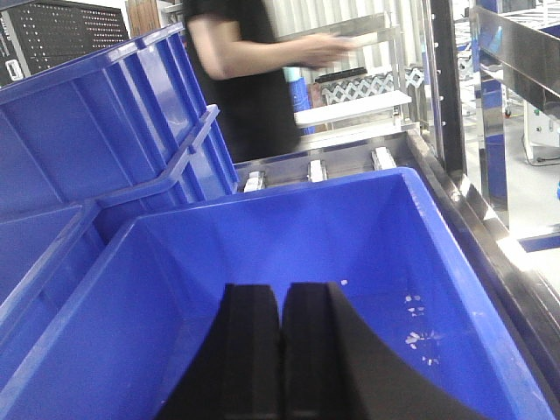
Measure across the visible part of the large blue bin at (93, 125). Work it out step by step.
Real span ≈ 15.7 cm
Endpoints: (71, 62), (115, 189)
Span in the image = √((115 − 71)² + (189 − 62)²) = 134 px
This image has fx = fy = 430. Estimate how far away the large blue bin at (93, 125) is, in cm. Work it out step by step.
Distance from the camera = focal length × real span ÷ span in the image = 430 × 15.7 ÷ 134 = 50.4 cm
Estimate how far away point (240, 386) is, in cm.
7.8
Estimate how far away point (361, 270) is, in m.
0.55
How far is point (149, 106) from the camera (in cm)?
57.9
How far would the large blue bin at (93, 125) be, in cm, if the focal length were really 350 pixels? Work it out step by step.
Distance from the camera = focal length × real span ÷ span in the image = 350 × 15.7 ÷ 134 = 41.0 cm
